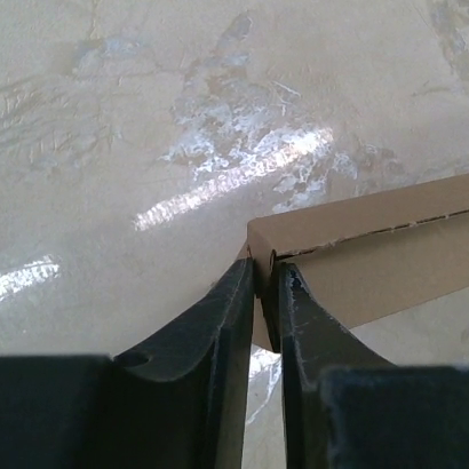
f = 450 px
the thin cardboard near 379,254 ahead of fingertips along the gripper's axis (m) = 0.013
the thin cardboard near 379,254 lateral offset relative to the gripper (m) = 0.041 to the right
